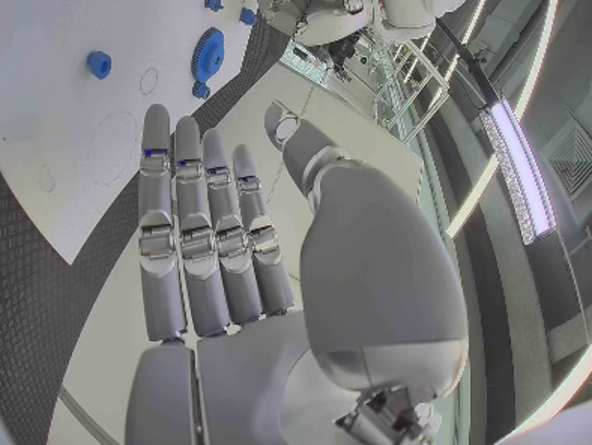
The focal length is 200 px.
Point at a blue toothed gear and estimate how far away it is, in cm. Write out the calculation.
Pixel: (209, 54)
Edge pixels: (201, 84), (215, 28)
Size in pixels = √((215 − 201)² + (84 − 28)²) = 58 px
Real size ≈ 6.4 cm
Depth = focal length × real size ÷ size in pixels = 200 × 6.4 ÷ 58 = 22.1 cm
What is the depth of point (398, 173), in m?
1.475
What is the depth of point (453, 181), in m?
2.183
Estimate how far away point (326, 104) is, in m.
1.432
